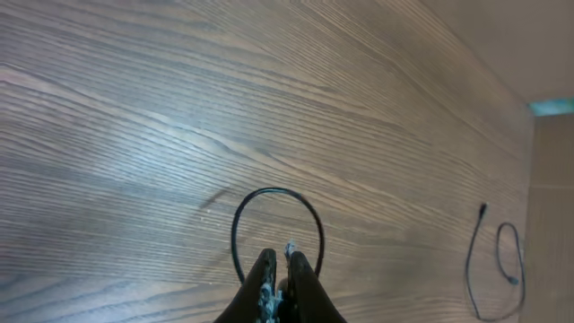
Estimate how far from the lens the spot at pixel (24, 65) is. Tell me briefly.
The spot at pixel (24, 65) has a depth from the camera of 24.1 cm.
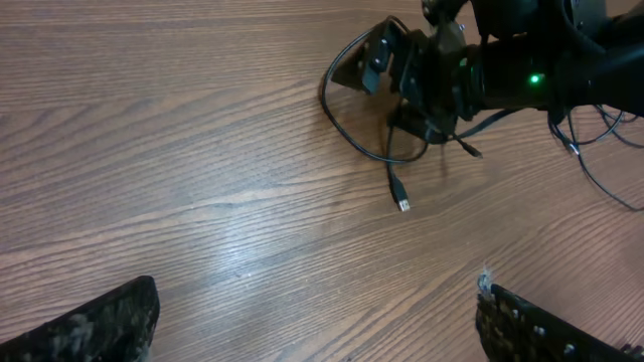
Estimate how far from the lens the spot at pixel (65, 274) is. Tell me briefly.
The spot at pixel (65, 274) has a depth from the camera of 27.5 cm.
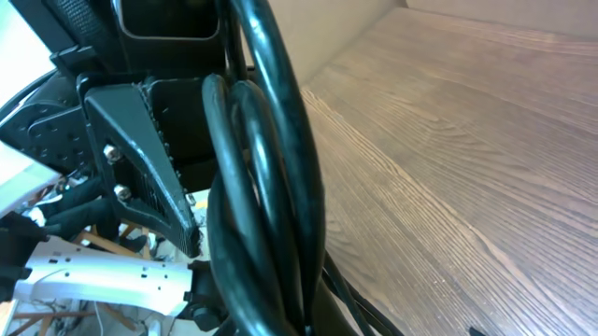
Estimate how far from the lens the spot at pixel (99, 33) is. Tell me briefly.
The spot at pixel (99, 33) has a depth from the camera of 13.2 cm.
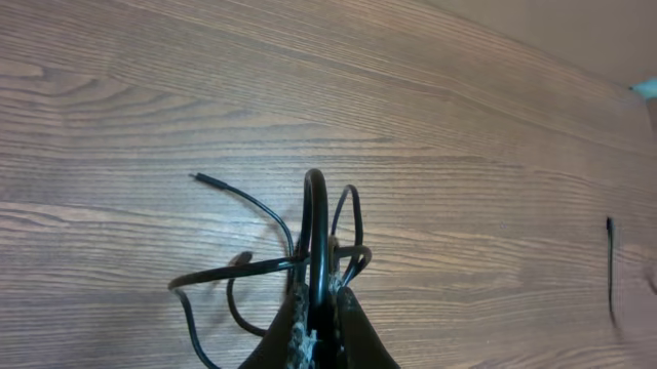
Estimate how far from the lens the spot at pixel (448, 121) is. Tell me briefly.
The spot at pixel (448, 121) has a depth from the camera of 50.0 cm.
